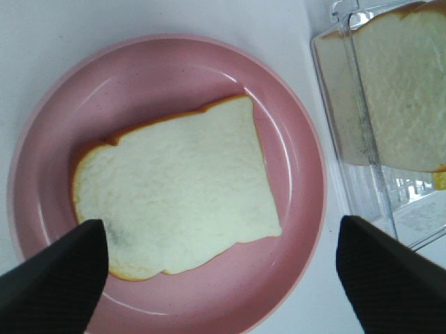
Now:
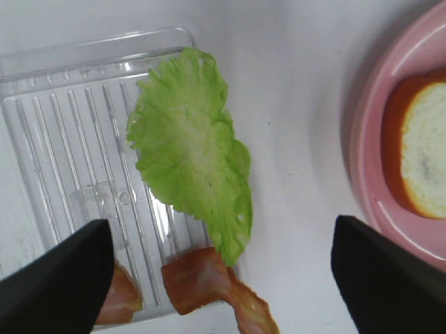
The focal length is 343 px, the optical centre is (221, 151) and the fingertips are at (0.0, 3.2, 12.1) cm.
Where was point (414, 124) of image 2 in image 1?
[86, 193]
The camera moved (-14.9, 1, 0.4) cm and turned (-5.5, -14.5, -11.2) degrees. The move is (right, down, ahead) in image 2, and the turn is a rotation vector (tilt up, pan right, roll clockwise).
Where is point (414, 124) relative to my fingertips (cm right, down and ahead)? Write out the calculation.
Same point in image 1: (86, 193)
Lens distortion: small
Corrected for the turn = (86, 193) rotated by (5.5, 14.5, 11.2) degrees = (177, 141)
Parallax in x = 177 - 414 = -237 px
Pixels from centre = 177 - 221 = -44 px
Depth = (focal length · move right - pixels from centre · move ahead) / parallax = (343 · (-14.9) - (-44) · 0.4) / (-237) = (-5110.7 - (-17.6)) / (-237) = -5093.1 / (-237) = 21.5 cm
Right of the camera = (x - centre x) · depth / focal length = (414 - 221) · 21.5 / 343 = 12.1 cm
Down from the camera = (y - centre y) · depth / focal length = (124 - 151) · 21.5 / 343 = -1.7 cm
From the fingertips = (right, down, depth) - fingertips = (12.1, -1.7, 21.5) - (0.0, 3.2, 12.1) = (12.1, -4.9, 9.4) cm
If I closed now, would that point be between the fingertips? no
